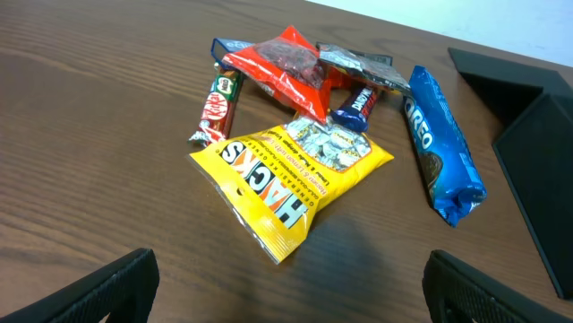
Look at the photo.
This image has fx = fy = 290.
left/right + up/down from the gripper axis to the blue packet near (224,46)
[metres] 0.070 m to the left, 0.046 m up
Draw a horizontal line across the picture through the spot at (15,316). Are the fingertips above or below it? above
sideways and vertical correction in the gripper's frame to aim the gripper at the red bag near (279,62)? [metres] 0.009 m to the left, 0.034 m up
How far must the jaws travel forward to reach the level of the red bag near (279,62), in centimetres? 23.2 cm
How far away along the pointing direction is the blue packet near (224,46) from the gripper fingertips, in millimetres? 268 mm
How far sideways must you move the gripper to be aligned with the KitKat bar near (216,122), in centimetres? 6.9 cm to the left
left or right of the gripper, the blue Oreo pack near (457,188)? right
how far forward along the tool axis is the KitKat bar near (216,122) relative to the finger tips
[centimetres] 19.4 cm
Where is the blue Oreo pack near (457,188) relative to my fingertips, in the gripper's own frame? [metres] 0.144 m to the right, 0.056 m down, 0.141 m forward
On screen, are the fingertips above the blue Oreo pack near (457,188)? no
